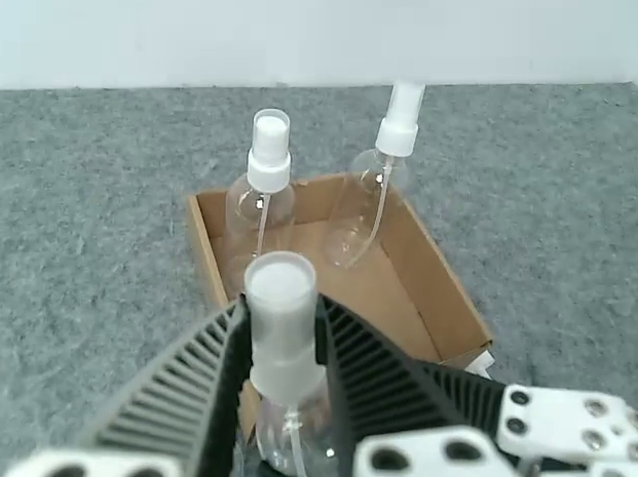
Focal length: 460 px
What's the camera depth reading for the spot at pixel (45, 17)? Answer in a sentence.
The distance from the camera to the spot at pixel (45, 17) is 48.7 cm.
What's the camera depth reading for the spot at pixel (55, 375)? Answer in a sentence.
The distance from the camera to the spot at pixel (55, 375) is 36.6 cm.
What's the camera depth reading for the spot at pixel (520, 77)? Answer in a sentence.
The distance from the camera to the spot at pixel (520, 77) is 71.6 cm.
